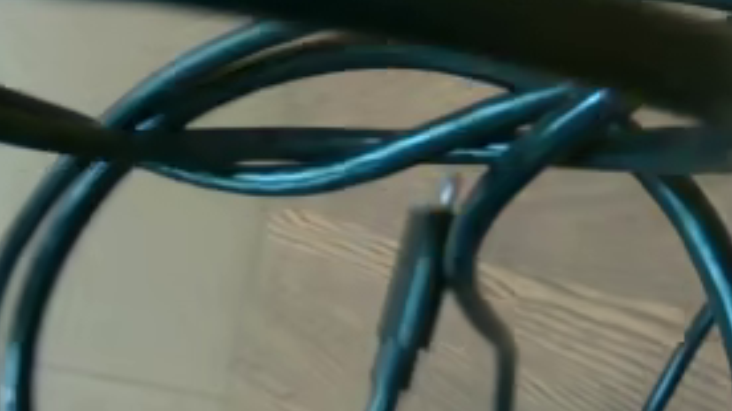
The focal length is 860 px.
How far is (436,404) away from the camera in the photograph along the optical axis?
541 millimetres

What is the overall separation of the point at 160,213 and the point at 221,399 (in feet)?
0.731

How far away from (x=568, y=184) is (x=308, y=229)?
0.403 m

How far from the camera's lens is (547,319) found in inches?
18.04

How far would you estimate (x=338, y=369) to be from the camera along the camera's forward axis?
69.3 centimetres

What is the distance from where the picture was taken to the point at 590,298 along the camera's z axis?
1.411ft

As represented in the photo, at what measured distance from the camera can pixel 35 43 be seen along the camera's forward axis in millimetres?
857

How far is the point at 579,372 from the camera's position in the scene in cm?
42.6

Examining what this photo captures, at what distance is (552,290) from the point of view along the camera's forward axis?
1.513 feet

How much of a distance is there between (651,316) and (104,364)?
2.242 feet

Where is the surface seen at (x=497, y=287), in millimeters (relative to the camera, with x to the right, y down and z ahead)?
(77, 49, 510)

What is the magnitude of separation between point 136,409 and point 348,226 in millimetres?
372

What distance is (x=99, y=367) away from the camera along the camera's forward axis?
92.0cm

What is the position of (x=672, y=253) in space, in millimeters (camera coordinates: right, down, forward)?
(136, 21, 387)

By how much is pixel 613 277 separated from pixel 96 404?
0.676 metres

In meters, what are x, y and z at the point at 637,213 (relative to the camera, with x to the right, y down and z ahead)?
(0.129, 0.004, 0.414)

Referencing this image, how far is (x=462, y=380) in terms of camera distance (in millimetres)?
521
